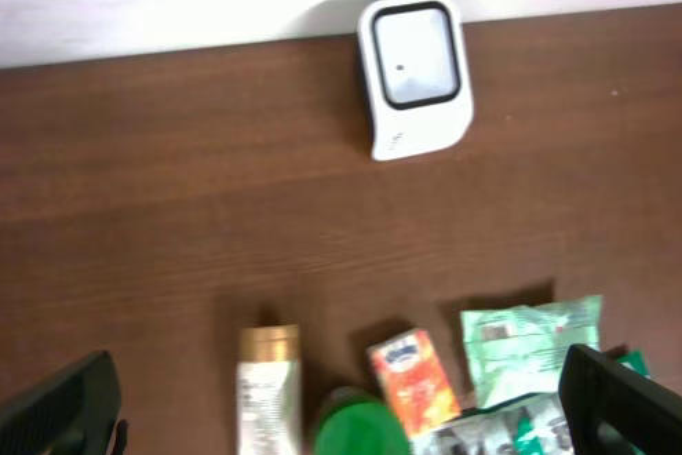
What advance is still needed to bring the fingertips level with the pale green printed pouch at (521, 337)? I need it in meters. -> 0.231 meters.
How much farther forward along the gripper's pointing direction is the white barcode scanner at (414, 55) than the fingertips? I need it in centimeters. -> 33.2 centimeters.
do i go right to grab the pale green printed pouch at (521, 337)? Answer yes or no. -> Yes.
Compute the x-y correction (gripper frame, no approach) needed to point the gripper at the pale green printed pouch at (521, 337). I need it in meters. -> Right by 0.155 meters, down by 0.194 meters.
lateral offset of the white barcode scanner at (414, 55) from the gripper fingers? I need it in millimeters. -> Right by 60 millimeters.
